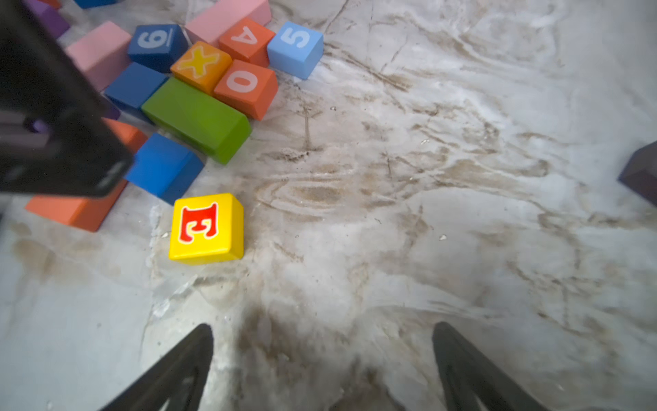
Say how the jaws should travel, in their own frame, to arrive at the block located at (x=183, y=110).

left by 3.4 inches, up by 2.9 inches, forward by 3.3 inches

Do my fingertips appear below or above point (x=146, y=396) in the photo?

above

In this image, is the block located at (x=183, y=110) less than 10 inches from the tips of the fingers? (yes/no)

yes

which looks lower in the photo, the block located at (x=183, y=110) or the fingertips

the fingertips

